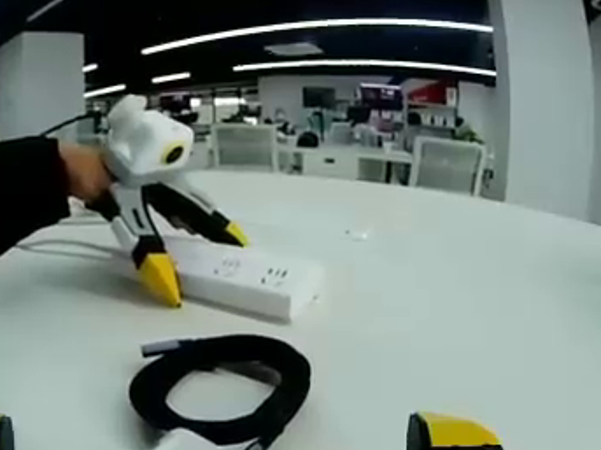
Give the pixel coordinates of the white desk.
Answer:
(566,316)

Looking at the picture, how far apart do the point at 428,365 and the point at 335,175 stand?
2365mm

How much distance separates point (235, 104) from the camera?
17.650ft

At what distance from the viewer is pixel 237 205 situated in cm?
72.7

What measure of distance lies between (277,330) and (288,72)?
566.7 centimetres

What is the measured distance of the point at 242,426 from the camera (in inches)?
5.82

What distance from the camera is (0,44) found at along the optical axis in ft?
12.00

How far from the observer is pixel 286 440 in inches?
6.61

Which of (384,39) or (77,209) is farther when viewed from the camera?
(384,39)

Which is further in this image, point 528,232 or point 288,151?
point 288,151

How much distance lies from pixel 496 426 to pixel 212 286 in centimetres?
25.9

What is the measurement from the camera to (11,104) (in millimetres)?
3702

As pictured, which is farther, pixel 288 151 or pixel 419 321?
pixel 288 151

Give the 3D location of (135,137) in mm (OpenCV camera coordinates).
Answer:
(-158, -90, 333)

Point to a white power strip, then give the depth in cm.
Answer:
(242, 277), 32.3 cm

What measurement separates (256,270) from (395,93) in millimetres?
5525

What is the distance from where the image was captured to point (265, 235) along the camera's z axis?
21.40 inches

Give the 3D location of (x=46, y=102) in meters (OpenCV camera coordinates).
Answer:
(-3.252, -1.772, 3.917)

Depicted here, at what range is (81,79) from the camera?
4.32m
